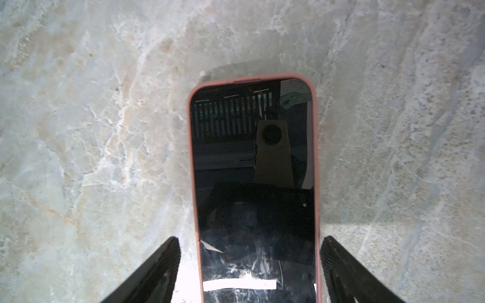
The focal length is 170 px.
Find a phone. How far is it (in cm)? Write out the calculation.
Pixel: (251, 121)
Edges: (192, 191), (318, 187)
Apparent size = √((318 - 192)² + (191 - 187)²) = 126 px
Actual size ≈ 7.3 cm
Distance = focal length · actual size / apparent size = 170 · 7.3 / 126 = 9.8 cm
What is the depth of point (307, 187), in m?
0.096
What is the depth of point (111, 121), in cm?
11.7
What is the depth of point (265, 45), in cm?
10.3
